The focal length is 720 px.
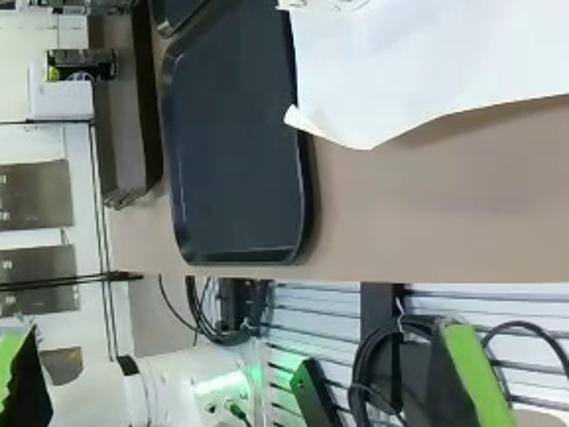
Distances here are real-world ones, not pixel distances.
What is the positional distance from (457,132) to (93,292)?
10.223ft

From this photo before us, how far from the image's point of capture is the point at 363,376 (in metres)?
0.725

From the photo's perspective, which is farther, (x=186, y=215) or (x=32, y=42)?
(x=32, y=42)

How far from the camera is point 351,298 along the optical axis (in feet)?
2.520

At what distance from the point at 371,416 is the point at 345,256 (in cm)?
28.5

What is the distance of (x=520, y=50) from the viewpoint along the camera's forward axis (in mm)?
329

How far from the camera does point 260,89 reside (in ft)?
1.975

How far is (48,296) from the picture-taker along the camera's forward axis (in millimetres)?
3246

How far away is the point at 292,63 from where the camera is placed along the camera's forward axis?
0.549m

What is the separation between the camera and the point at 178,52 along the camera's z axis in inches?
30.11

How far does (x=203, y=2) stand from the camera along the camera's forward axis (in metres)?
0.688

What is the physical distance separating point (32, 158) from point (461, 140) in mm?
3119

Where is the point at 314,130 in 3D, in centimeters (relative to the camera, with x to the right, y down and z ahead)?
(2.0, -5.4, 46.9)

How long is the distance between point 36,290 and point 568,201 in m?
3.187

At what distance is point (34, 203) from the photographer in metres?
3.235

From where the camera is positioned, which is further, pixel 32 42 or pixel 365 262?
pixel 32 42

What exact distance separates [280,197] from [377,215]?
0.376 ft

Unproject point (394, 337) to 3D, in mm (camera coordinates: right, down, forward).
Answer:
(107, 120, 681)

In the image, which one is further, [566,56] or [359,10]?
[359,10]

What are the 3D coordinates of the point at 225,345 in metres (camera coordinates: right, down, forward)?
(-0.082, 0.190, 1.020)

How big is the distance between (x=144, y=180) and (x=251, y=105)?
0.299 meters

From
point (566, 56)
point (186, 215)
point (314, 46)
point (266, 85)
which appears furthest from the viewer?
point (186, 215)

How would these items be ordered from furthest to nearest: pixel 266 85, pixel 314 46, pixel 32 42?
pixel 32 42, pixel 266 85, pixel 314 46
